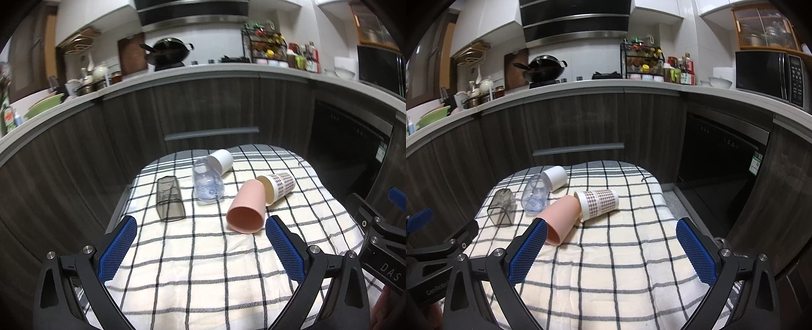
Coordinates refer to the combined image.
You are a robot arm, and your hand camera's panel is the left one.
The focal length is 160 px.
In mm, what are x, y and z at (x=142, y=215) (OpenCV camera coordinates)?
(-144, 104, 357)

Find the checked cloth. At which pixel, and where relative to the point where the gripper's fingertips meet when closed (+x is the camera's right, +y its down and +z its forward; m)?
(203, 266), offset (0.004, 0.131, 0.110)

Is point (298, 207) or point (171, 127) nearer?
point (298, 207)

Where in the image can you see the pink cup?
(245, 210)

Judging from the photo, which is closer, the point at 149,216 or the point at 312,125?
the point at 149,216

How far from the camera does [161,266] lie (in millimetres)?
246

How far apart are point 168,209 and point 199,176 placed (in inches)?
4.22

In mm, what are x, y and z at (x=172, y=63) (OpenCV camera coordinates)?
(-195, -748, 866)

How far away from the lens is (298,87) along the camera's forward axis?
2.373 feet

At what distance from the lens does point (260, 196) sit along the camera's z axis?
0.292 m

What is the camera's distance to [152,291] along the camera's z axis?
200 mm

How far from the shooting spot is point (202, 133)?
0.915 metres

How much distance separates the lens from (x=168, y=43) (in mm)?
663

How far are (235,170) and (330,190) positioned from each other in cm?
75.9

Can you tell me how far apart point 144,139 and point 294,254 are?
99.1 centimetres

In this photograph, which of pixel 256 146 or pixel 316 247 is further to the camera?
pixel 256 146

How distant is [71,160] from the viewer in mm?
553

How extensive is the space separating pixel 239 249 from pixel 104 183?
88.0 centimetres

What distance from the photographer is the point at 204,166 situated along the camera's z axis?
401 mm
